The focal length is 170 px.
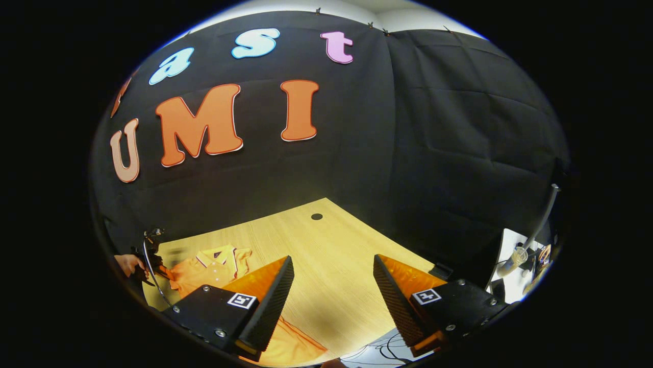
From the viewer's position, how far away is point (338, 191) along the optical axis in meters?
0.962

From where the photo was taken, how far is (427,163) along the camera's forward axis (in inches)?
25.86

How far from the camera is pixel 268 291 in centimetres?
8.2

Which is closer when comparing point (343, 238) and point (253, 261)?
point (253, 261)

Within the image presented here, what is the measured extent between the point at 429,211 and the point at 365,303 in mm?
608

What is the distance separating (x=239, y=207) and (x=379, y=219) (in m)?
0.760

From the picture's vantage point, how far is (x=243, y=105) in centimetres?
47.7

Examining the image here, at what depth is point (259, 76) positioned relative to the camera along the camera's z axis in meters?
0.445

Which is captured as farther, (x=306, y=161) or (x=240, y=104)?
(x=306, y=161)

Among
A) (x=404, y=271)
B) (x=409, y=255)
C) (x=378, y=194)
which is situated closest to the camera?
(x=404, y=271)

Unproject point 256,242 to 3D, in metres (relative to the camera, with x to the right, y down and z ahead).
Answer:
(-0.284, 0.247, 0.575)

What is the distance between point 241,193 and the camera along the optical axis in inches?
25.33

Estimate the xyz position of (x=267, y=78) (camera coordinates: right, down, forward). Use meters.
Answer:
(-0.235, -0.481, 0.466)

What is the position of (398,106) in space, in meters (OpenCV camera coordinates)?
(0.361, -0.472, 0.674)

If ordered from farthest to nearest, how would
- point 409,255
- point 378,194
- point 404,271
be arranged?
1. point 378,194
2. point 409,255
3. point 404,271

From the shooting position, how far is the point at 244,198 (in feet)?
2.172

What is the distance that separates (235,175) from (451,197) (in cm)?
97.1

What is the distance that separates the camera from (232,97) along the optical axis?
0.436 metres

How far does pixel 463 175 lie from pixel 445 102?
1.254ft

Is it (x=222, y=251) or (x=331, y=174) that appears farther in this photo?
(x=331, y=174)

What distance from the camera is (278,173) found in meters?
0.703

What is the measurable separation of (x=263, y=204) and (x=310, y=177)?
0.280 m

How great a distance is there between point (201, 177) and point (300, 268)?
54.2 centimetres
